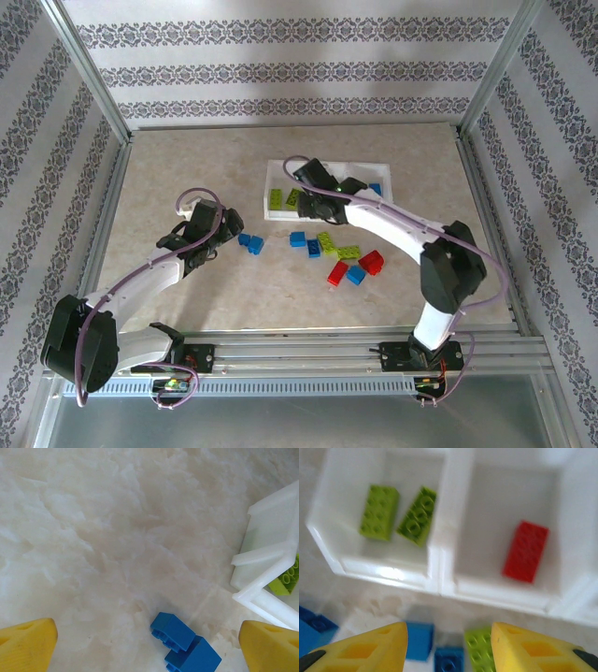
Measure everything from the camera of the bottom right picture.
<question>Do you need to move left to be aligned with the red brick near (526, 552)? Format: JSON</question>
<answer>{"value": false}</answer>
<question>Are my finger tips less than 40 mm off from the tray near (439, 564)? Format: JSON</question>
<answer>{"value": false}</answer>
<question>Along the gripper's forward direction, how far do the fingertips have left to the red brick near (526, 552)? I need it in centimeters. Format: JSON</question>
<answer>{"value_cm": 11.3}</answer>
